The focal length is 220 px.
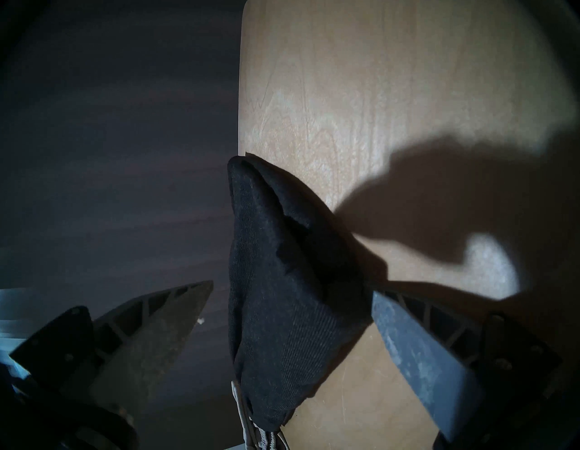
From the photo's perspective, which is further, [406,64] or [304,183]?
[304,183]

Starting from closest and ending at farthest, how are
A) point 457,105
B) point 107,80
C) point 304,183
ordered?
1. point 457,105
2. point 304,183
3. point 107,80

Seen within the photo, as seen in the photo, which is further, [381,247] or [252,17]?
[252,17]

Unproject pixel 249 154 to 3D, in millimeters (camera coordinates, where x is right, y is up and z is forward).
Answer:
(-48, 88, 278)

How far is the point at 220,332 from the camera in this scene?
4.626 ft

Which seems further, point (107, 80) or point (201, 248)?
point (201, 248)

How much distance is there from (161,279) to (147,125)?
2.312 feet

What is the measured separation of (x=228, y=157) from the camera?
2.707 ft

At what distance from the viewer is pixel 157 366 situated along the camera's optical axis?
0.213 ft

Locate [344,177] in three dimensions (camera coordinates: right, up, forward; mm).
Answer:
(33, 26, 124)

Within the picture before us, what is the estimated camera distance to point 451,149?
69 millimetres

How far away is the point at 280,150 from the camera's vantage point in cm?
19.4

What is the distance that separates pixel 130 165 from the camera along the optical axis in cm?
69.7

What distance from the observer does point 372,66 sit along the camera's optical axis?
0.09 m

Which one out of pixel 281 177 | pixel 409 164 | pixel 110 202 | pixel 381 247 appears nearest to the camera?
pixel 409 164

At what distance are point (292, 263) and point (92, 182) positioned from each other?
87.8 centimetres

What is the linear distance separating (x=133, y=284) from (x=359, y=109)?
119.4 centimetres

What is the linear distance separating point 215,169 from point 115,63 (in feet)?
1.55

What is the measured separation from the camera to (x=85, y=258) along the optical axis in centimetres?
80.0

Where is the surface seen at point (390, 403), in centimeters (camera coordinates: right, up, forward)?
(6.0, -10.5, 11.0)

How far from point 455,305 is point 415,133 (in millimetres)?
67

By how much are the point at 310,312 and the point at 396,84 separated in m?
0.12

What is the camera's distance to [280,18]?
154mm
